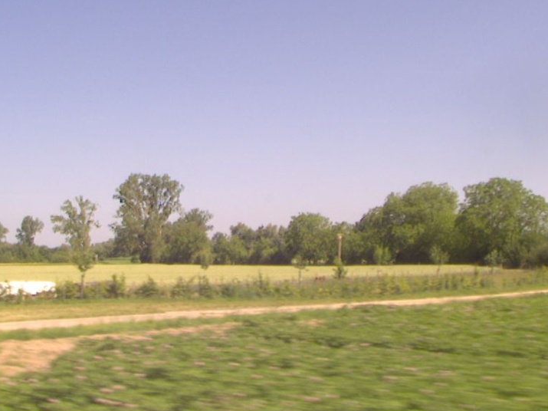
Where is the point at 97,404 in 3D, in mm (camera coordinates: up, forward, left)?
(-2157, 8246, 1997)

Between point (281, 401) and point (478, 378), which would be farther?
point (478, 378)

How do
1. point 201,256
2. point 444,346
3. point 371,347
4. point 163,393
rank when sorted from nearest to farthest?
point 163,393 → point 371,347 → point 444,346 → point 201,256

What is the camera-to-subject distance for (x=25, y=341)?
17068mm

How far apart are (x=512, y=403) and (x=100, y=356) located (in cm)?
612

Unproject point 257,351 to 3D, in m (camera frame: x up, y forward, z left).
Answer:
(-2.32, 12.31, 0.28)

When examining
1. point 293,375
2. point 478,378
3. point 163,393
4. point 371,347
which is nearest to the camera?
point 163,393

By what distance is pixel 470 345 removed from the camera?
16.1 meters

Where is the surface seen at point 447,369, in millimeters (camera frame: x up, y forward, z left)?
(-2278, 10957, -2470)

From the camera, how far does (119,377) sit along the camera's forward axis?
9.07m

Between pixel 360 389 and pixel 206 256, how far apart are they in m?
40.0

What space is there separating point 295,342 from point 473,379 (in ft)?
15.8

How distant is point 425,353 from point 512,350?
8.66ft

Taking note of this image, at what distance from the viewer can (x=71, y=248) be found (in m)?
40.5

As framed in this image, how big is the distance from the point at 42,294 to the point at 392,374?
30089 mm

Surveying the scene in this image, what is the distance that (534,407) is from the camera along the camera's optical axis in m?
7.77

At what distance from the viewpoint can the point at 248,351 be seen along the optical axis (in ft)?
40.6

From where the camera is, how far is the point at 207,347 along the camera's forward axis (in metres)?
13.1

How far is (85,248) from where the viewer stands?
1638 inches

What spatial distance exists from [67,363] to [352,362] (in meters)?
4.34

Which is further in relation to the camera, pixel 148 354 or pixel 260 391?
pixel 148 354

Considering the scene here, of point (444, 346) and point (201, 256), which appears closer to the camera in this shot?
point (444, 346)

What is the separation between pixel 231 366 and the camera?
403 inches
